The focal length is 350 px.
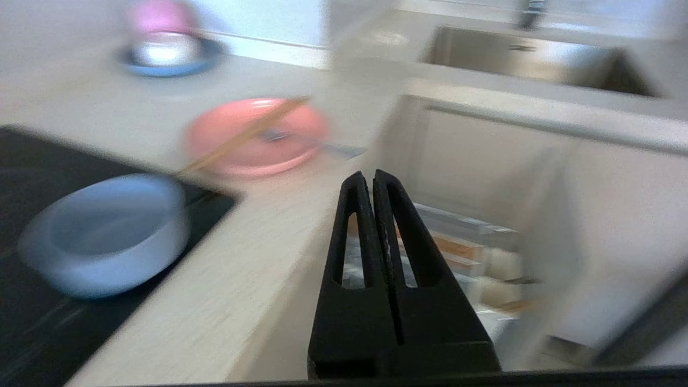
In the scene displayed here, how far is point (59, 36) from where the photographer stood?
65.7 cm

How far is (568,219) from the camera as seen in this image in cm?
57.9

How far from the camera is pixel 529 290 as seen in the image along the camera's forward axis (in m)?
0.619

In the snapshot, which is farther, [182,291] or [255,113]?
[255,113]

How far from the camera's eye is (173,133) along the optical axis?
1.772ft

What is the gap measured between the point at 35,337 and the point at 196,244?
14.0 cm

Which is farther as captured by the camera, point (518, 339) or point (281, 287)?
point (518, 339)

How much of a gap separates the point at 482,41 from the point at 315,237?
1.019 metres

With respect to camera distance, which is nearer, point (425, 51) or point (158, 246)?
point (158, 246)

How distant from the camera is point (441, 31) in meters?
1.117

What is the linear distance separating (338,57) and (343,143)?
1.175 feet

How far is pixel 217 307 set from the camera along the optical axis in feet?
1.011

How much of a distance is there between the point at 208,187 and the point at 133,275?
0.516 ft

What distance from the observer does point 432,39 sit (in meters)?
0.999

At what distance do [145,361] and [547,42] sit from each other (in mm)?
1247

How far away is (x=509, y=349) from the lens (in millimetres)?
687

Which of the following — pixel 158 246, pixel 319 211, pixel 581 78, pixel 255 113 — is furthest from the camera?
pixel 581 78

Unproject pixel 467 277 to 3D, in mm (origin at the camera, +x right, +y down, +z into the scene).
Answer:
(251, 158, 699)

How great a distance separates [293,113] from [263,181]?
16.0 cm

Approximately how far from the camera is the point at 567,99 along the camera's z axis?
2.265 ft

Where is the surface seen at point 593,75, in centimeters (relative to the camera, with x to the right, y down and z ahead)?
(75.5, -36.6, 104.2)

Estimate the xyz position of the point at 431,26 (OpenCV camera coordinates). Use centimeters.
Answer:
(28.0, -53.4, 108.8)

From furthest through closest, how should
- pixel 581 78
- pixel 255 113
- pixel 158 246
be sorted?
1. pixel 581 78
2. pixel 255 113
3. pixel 158 246
